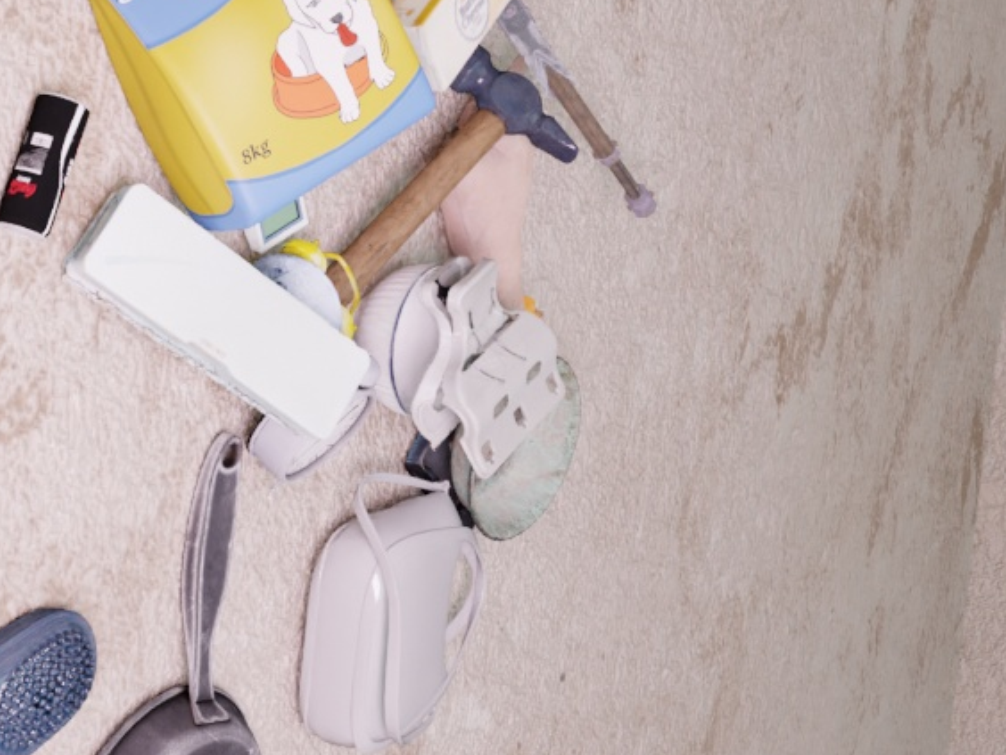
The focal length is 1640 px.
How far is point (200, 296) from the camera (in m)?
0.972
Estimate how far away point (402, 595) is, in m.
1.223
